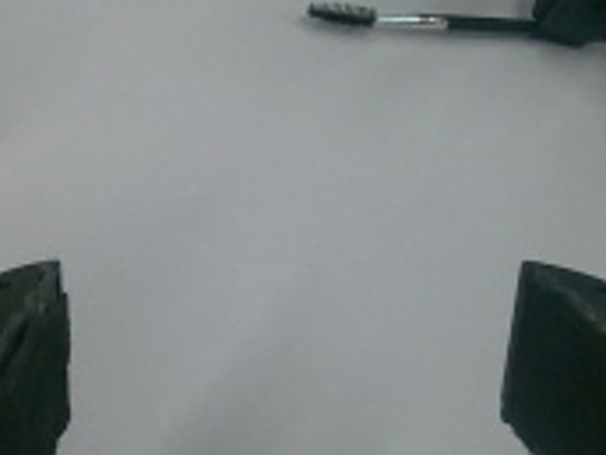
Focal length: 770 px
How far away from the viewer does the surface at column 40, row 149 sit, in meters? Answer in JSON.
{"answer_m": 0.237}
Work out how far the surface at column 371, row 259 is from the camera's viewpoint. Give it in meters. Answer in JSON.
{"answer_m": 0.239}
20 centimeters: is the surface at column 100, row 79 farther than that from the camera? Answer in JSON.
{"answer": true}
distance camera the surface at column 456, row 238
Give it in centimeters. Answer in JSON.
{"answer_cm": 25.3}
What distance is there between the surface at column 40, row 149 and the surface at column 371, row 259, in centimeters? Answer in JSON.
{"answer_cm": 11.0}
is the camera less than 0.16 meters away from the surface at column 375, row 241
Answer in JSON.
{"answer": false}
